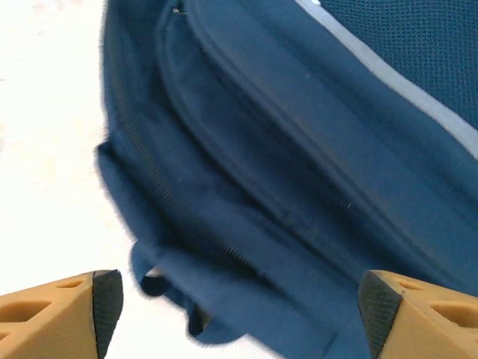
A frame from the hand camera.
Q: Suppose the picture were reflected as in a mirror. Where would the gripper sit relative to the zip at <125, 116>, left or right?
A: Left
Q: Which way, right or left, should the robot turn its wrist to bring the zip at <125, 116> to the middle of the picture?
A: Left
